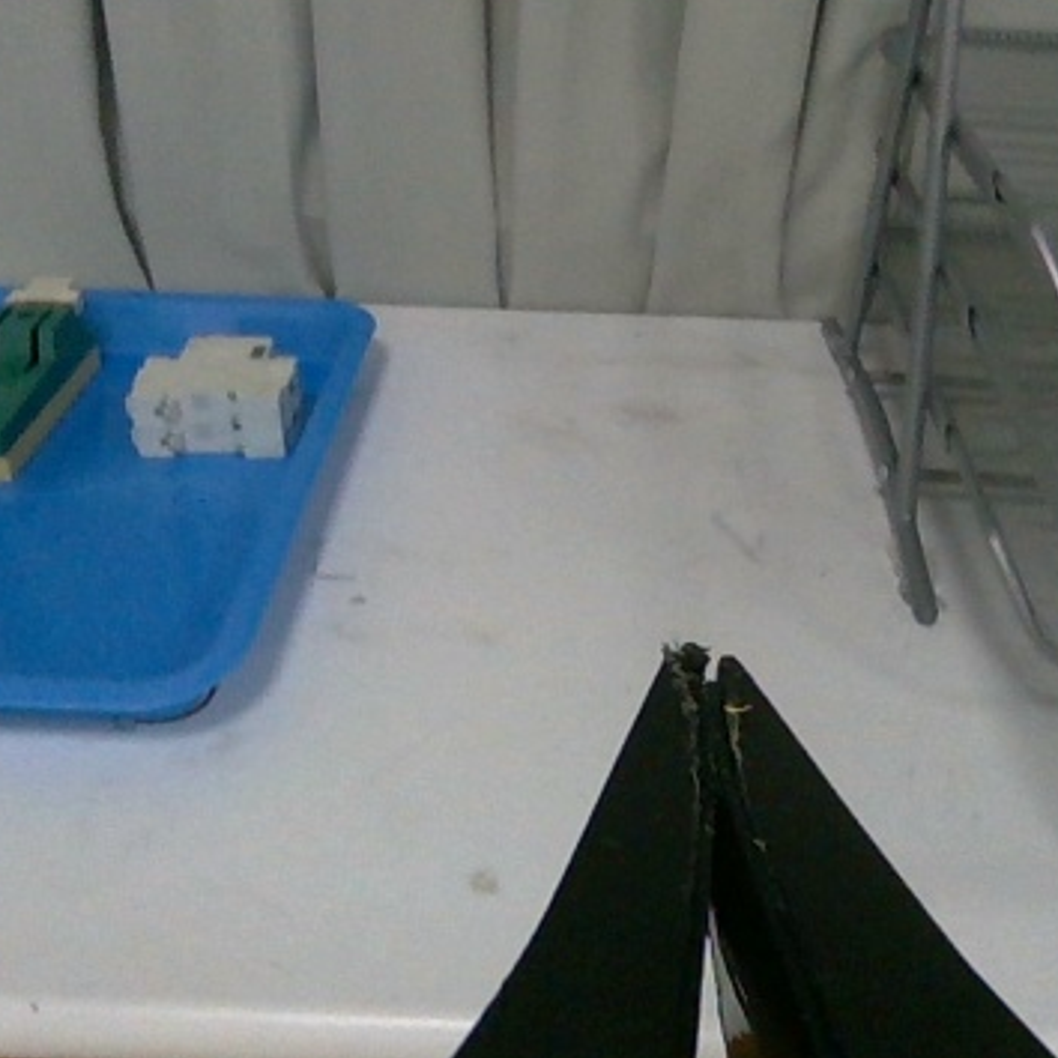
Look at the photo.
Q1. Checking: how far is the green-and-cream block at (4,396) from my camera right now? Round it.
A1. 58 centimetres

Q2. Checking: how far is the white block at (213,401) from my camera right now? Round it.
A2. 58 centimetres

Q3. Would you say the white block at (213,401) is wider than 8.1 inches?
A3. No

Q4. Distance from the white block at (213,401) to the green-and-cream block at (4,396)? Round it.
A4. 10 centimetres

